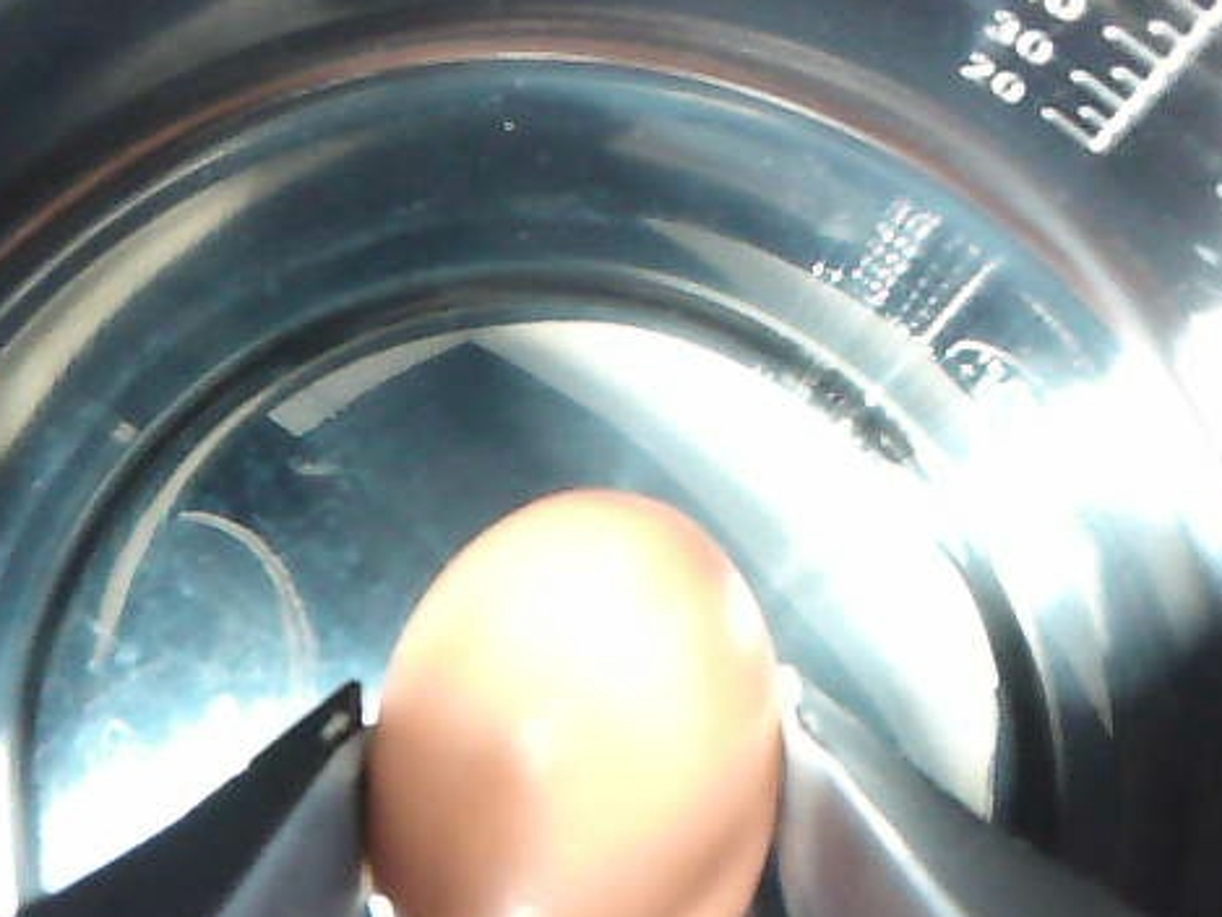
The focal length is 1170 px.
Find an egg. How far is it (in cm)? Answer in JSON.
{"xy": [579, 761], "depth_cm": 10.9}
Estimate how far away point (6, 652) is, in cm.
17.0
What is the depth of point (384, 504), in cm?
19.2
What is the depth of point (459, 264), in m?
0.185
